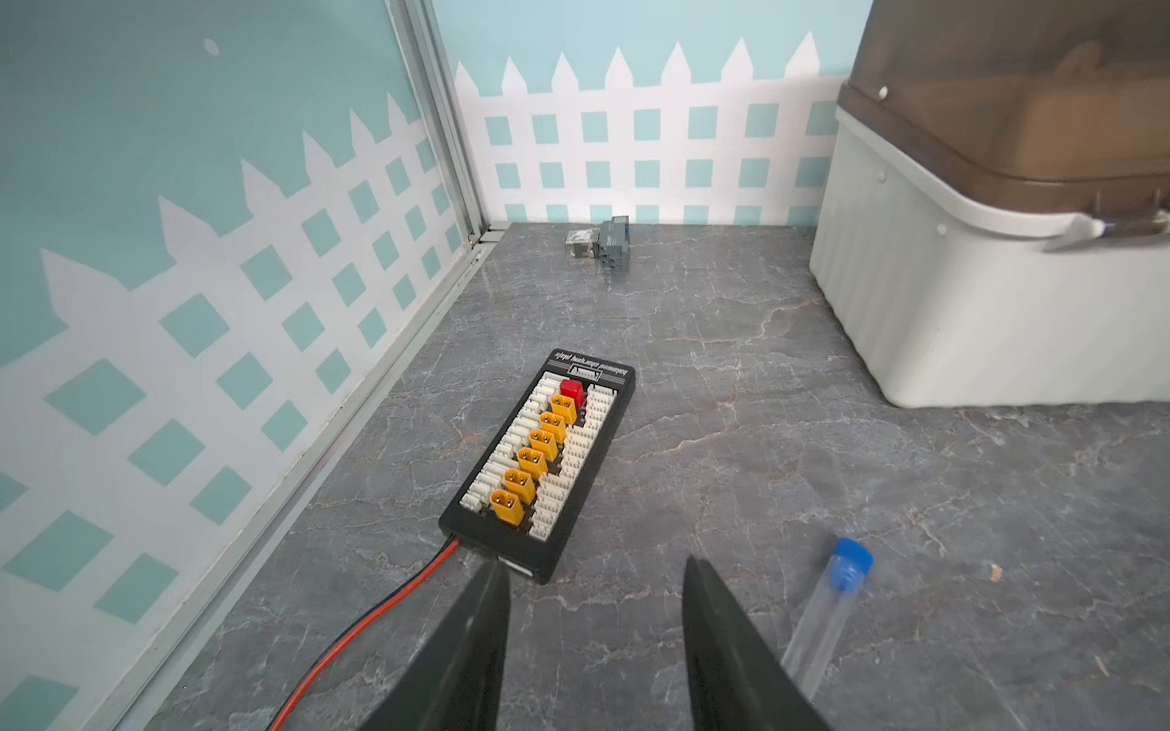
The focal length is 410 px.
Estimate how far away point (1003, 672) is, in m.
0.172
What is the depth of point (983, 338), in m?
0.212
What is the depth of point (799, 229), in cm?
44.2
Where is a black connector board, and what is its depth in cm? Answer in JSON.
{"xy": [509, 524], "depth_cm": 22.6}
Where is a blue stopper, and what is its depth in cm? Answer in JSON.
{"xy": [850, 569], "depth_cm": 19.6}
